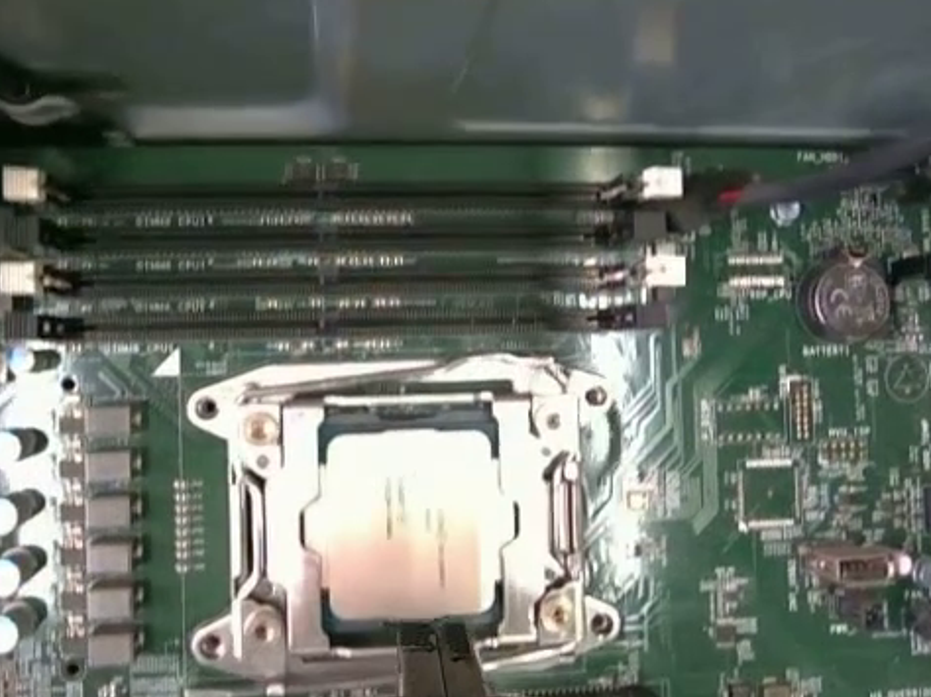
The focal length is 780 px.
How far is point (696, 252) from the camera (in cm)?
19.7
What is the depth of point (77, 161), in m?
0.184
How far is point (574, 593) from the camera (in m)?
0.185
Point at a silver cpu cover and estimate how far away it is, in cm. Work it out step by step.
Position in the image: (409, 491)
Opposite edges: (233, 526), (582, 510)
Size in the image = sqrt((582 - 233)^2 + (526 - 510)^2) = 349 px
Physical size ≈ 8.2 cm
Depth = focal length * physical size / size in the image = 780 * 8.2 / 349 = 18.3 cm
